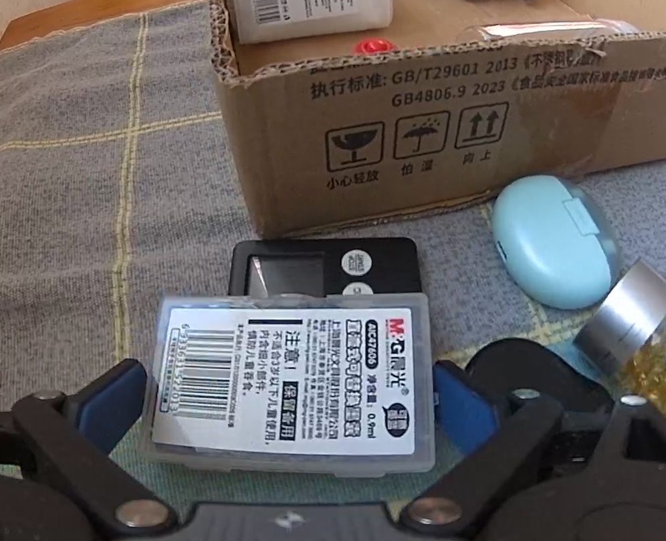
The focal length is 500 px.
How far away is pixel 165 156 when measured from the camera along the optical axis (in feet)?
0.749

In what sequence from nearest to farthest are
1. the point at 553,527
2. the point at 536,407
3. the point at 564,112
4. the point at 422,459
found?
the point at 553,527, the point at 536,407, the point at 422,459, the point at 564,112

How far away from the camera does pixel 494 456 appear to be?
76 mm

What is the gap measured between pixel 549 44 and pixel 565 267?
7.9 cm

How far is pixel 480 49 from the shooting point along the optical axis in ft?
0.467

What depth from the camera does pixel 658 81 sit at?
0.170m

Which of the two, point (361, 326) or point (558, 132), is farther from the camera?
point (558, 132)

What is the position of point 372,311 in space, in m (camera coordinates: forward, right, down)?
(0.147, 0.012, 0.012)

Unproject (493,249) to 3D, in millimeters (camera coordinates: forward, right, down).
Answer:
(196, 65, -8)

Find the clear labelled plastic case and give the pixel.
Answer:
(294, 387)

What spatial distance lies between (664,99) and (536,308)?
11.6cm

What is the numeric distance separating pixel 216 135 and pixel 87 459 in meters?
0.195

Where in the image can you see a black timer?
[327, 264]

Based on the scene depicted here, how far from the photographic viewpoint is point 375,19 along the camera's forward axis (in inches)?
9.57

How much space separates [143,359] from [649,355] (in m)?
0.171

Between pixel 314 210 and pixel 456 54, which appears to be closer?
pixel 456 54

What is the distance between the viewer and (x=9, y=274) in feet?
0.588

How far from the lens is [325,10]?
9.12 inches

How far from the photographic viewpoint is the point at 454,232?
7.91 inches
